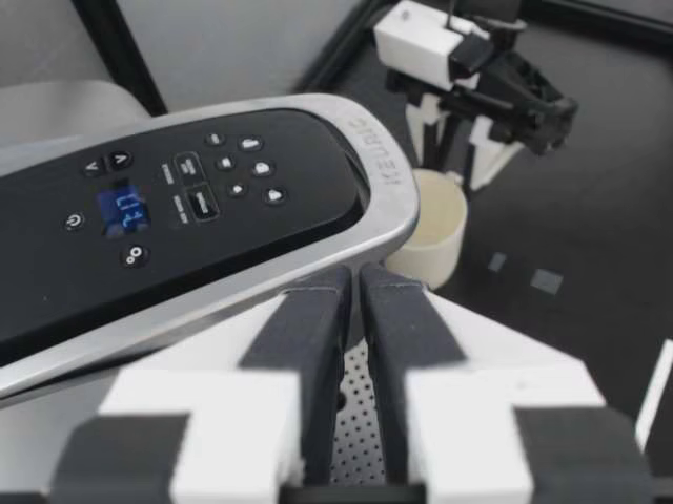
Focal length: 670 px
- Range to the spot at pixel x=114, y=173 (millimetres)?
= 280
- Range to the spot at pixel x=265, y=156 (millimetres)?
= 289
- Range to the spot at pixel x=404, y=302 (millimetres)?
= 95
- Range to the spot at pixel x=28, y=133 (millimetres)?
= 310
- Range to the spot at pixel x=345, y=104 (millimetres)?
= 319
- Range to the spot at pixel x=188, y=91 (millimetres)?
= 547
